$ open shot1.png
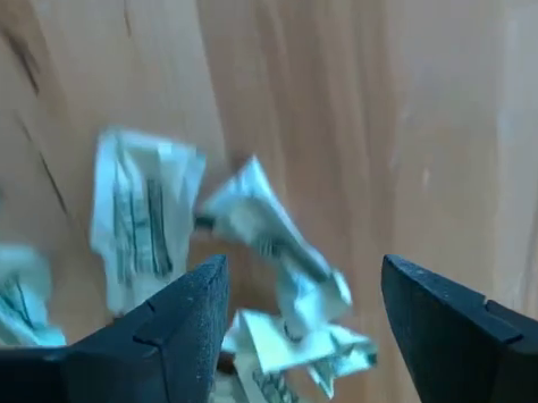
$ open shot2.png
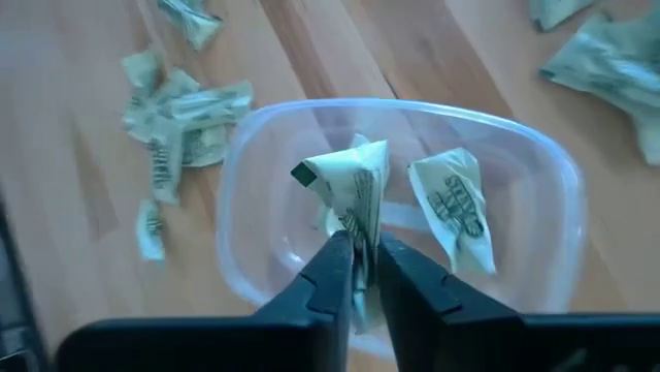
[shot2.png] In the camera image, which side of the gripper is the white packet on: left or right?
right
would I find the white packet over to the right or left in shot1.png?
left
